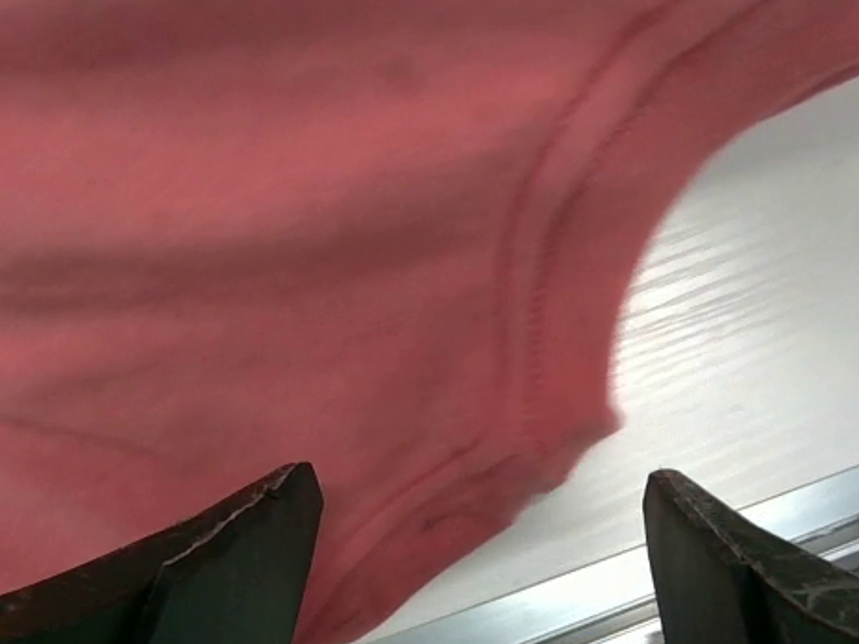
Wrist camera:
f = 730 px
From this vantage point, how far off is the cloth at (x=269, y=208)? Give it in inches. 6.3
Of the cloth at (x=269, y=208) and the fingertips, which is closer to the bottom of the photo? the fingertips
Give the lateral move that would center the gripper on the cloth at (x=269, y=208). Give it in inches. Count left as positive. 1.8
